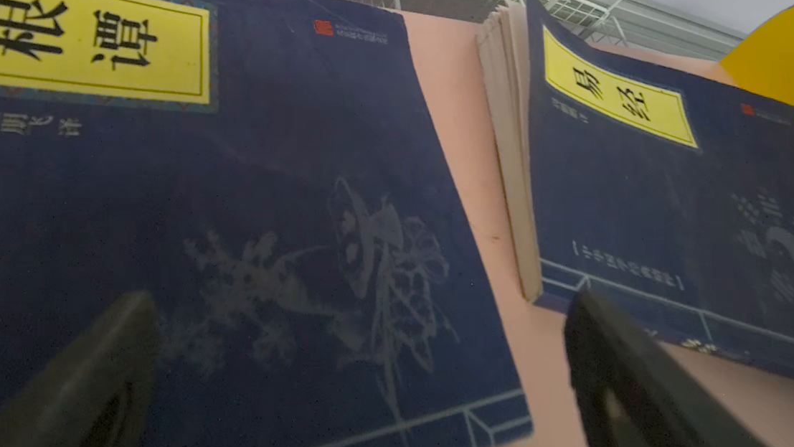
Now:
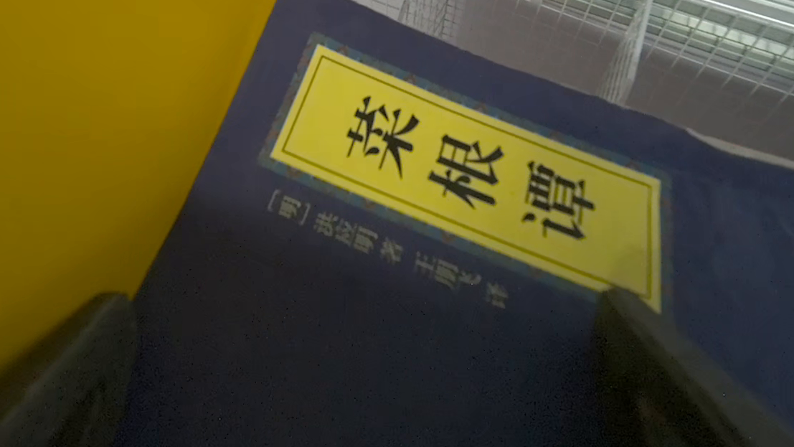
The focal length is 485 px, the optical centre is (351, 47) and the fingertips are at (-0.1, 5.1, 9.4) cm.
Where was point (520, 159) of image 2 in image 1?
[86, 9]
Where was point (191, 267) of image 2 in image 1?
out of view
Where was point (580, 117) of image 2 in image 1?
out of view
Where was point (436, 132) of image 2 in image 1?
out of view
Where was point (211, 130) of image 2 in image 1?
out of view
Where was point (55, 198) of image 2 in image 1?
out of view
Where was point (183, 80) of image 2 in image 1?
out of view
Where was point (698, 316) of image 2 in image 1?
[235, 98]
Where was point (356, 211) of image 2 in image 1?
out of view
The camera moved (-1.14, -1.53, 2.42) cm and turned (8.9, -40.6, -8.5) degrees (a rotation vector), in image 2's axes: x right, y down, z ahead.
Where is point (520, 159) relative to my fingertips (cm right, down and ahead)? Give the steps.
Match in image 1: (86, 9)
Lens distortion: small, but non-square pixels can throw off triangulation
Estimated depth ≈ 11.6 cm
Right of the camera ≈ 4.1 cm
Down from the camera ≈ 2.5 cm
From the fingertips = (right, down, depth) − fingertips = (4.1, 2.5, 11.6) − (-0.1, 5.1, 9.4) = (4.2, -2.6, 2.2) cm
Between the fingers? no
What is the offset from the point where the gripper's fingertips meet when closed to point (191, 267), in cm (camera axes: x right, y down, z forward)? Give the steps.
Match in image 1: out of view, so can't triangulate
Estimated depth ≈ 10.5 cm
Right of the camera ≈ -3.5 cm
Down from the camera ≈ 4.5 cm
From the fingertips = (right, down, depth) − fingertips = (-3.5, 4.5, 10.5) − (-0.1, 5.1, 9.4) = (-3.4, -0.6, 1.1) cm
Between the fingers? maybe
